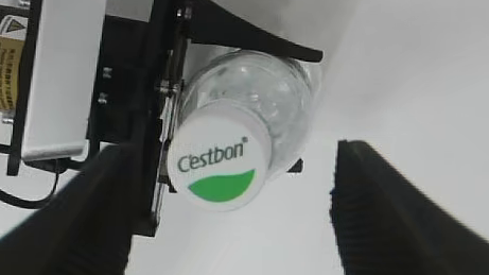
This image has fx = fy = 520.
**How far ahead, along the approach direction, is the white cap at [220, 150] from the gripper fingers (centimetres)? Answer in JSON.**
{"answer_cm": 3.8}

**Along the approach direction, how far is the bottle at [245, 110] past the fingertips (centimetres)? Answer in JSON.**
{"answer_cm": 4.5}

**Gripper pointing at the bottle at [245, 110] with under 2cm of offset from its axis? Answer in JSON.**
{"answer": true}

